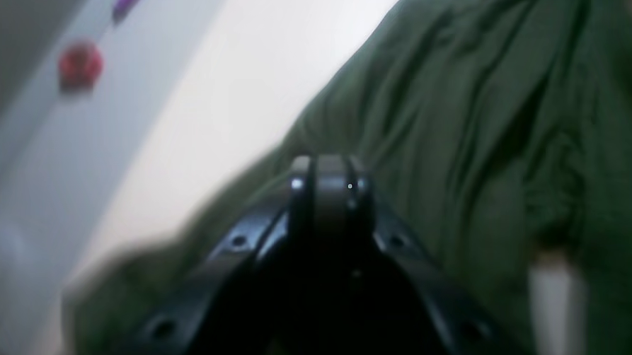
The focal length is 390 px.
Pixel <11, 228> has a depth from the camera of 15.8 in.
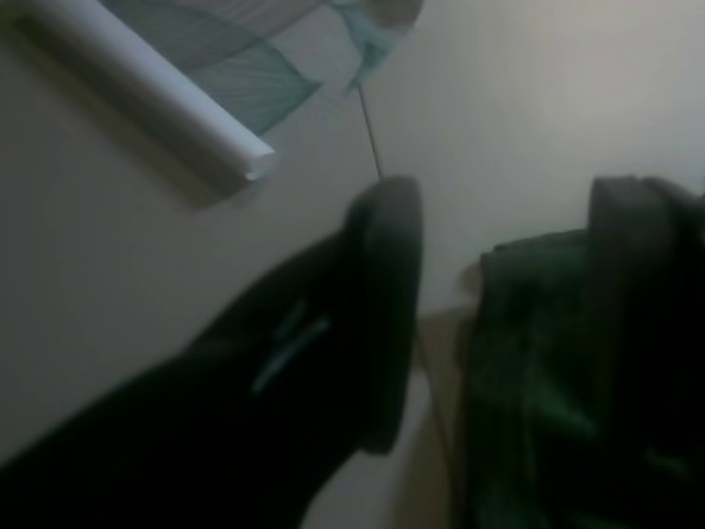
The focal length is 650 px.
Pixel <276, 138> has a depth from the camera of 10.1 in.
